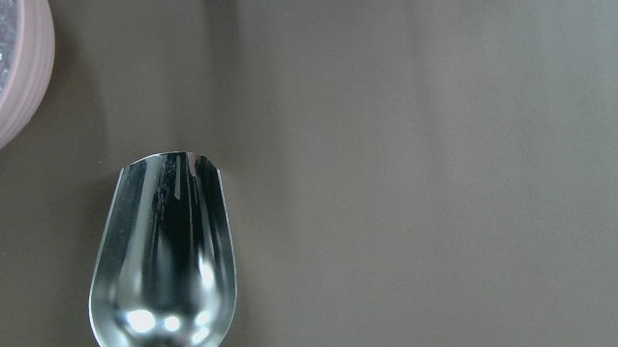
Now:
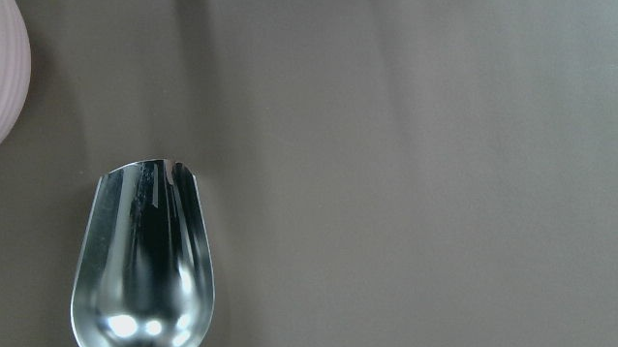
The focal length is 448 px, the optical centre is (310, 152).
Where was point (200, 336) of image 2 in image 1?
[220, 334]
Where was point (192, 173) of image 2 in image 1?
[216, 167]
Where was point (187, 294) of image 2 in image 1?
[207, 289]
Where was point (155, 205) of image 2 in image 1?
[177, 197]
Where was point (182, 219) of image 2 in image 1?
[204, 213]
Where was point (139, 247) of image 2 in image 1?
[160, 241]
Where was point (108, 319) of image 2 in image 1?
[127, 313]
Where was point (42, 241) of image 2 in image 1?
[58, 231]
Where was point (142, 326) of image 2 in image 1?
[161, 321]
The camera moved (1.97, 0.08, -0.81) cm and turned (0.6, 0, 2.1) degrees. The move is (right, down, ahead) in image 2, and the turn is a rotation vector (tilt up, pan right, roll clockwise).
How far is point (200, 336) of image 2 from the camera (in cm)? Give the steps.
Match in image 1: (220, 334)
Lens distortion: small
Without the rotation = (220, 334) rotated by (-0.6, 0, -2.1) degrees = (226, 343)
Parallax in x = 226 - 200 = 26 px
Pixels from centre = 226 - 310 = -84 px
Depth = (focal length * move right - pixels from centre * move ahead) / parallax = (448 * 1.97 - (-84) * (-0.81)) / 26 = (882.56 - 68.04) / 26 = 814.52 / 26 = 31.3 cm
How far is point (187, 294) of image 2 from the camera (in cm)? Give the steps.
Match in image 1: (207, 289)
Lens distortion: small
Without the rotation = (207, 289) rotated by (-0.6, 0, -2.1) degrees = (212, 298)
Parallax in x = 212 - 187 = 25 px
Pixels from centre = 212 - 310 = -98 px
Depth = (focal length * move right - pixels from centre * move ahead) / parallax = (448 * 1.97 - (-98) * (-0.81)) / 25 = (882.56 - 79.38) / 25 = 803.18 / 25 = 32.1 cm
